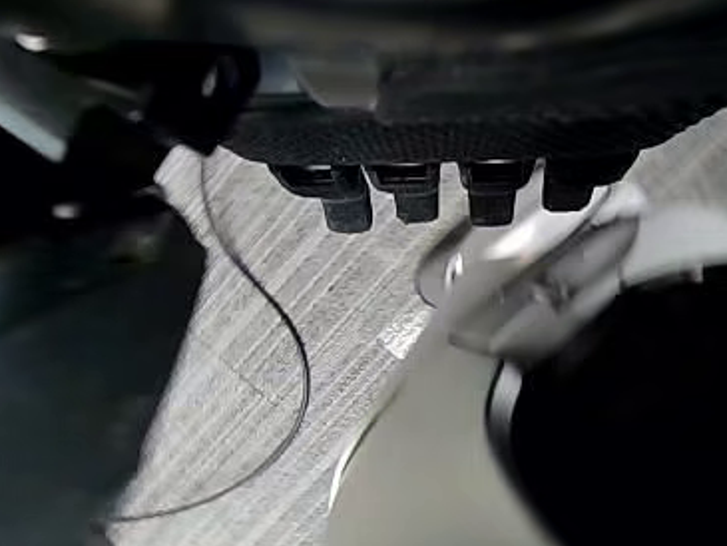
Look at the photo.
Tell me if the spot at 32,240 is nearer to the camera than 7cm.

Yes

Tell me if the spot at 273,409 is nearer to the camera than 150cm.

Yes

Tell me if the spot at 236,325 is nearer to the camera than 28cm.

No

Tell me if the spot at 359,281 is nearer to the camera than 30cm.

No

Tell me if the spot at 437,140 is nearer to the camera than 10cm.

Yes

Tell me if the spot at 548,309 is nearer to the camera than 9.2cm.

No

